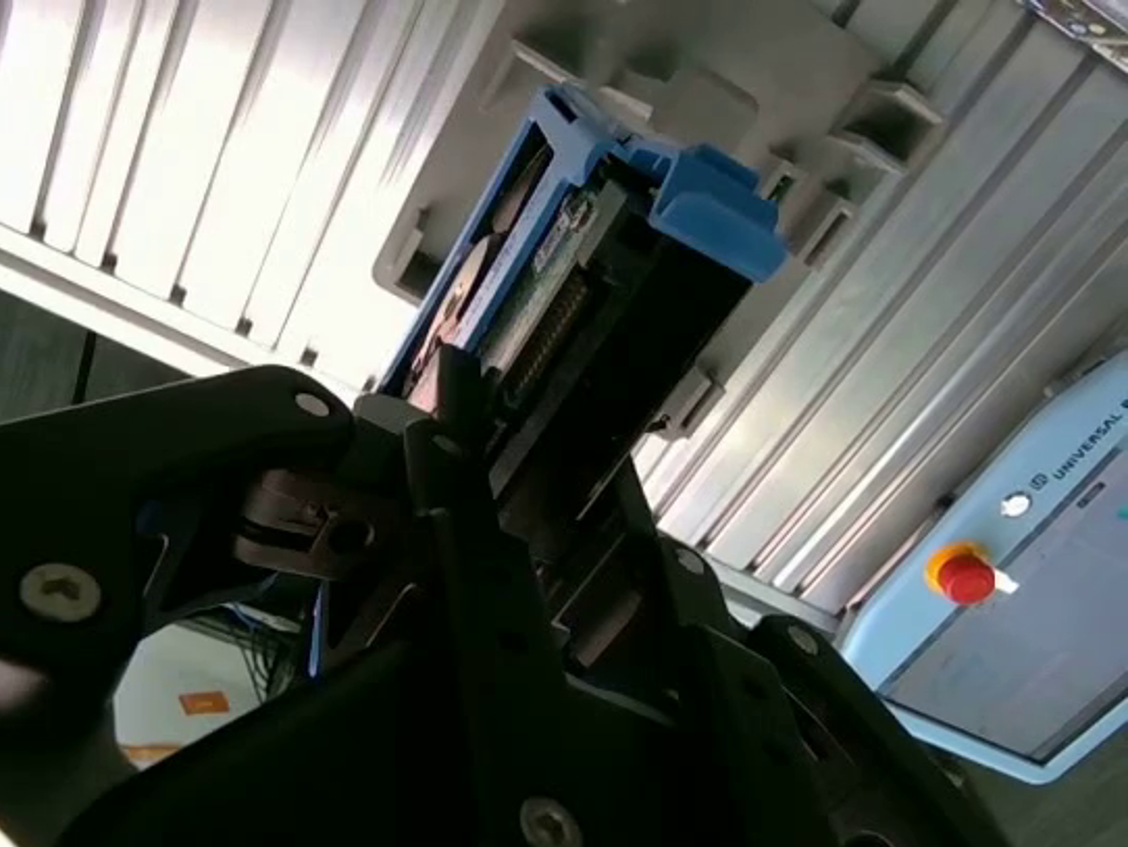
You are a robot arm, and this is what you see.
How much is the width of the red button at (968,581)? 31 mm
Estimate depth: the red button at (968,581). 478 mm
